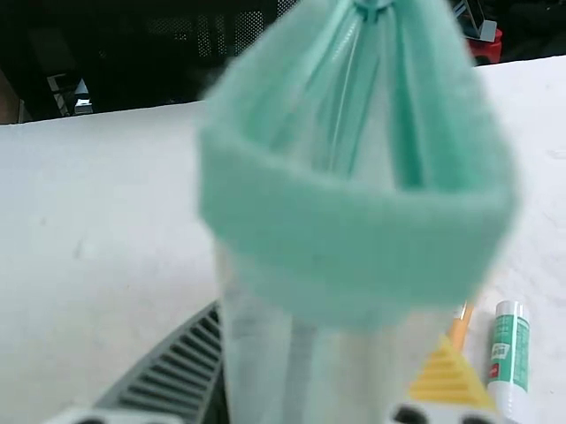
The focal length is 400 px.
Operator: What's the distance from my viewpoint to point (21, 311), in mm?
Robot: approximately 262 mm
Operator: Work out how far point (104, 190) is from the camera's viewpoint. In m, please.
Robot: approximately 0.351 m
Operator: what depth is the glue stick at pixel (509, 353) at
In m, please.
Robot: approximately 0.234 m
